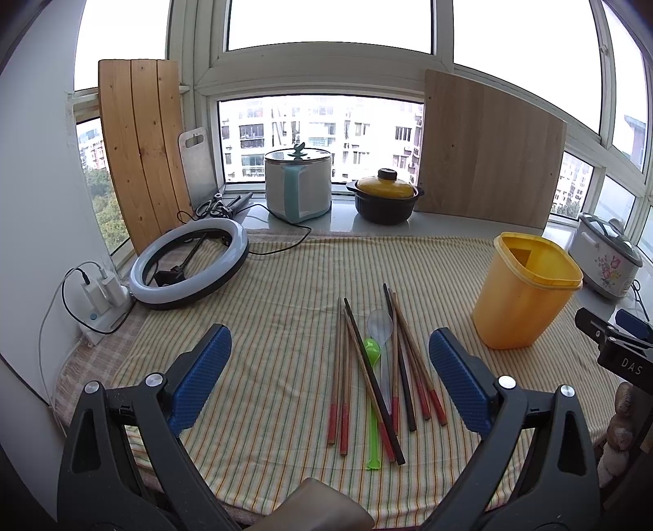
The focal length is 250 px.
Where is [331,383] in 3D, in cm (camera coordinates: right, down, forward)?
(0.5, 14.1, 26.2)

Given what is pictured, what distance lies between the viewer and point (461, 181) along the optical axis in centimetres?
60.2

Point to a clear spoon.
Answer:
(381,326)

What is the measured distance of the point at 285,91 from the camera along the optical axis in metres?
0.55

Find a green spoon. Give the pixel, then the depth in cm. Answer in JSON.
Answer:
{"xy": [373, 433], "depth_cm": 20.9}

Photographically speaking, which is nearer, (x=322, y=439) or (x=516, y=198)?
(x=322, y=439)

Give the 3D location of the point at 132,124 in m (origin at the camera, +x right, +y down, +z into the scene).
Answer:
(-0.358, -0.247, 0.306)

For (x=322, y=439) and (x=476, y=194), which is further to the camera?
(x=476, y=194)

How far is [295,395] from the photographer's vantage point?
24.7 cm

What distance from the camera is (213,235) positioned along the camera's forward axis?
480mm

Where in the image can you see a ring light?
[189,262]

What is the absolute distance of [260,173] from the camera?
72.2 cm

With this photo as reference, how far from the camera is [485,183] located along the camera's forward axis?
1.959 ft

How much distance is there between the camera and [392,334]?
0.32 metres

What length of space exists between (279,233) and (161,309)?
0.963 ft

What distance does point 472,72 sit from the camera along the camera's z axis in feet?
1.58

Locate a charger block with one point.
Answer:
[97, 295]

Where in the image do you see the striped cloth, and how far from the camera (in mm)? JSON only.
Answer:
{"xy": [265, 326], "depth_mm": 327}

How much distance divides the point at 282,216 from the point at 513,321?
1.654 ft

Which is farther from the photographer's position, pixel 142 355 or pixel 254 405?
pixel 142 355

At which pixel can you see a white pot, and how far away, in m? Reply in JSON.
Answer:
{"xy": [298, 184], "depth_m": 0.496}

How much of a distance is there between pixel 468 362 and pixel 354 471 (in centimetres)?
19.3

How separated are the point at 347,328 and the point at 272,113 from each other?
0.60 metres
